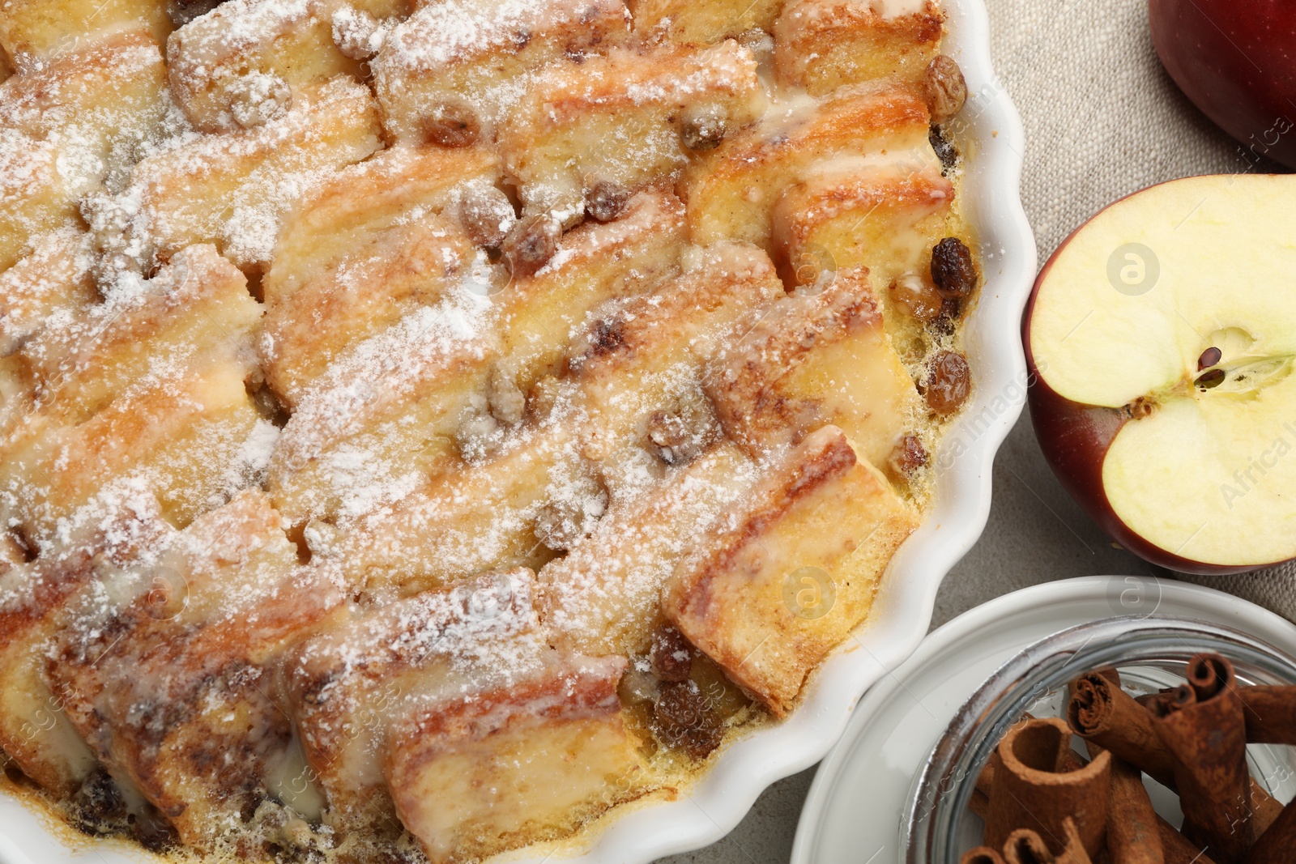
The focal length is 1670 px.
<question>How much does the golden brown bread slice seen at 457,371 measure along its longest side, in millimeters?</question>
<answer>91 mm</answer>
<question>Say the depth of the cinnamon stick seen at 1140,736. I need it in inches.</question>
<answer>12.1 in</answer>
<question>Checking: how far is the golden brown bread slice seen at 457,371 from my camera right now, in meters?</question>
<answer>0.304 m</answer>
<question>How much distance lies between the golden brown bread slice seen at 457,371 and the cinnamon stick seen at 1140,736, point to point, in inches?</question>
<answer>5.6 in</answer>
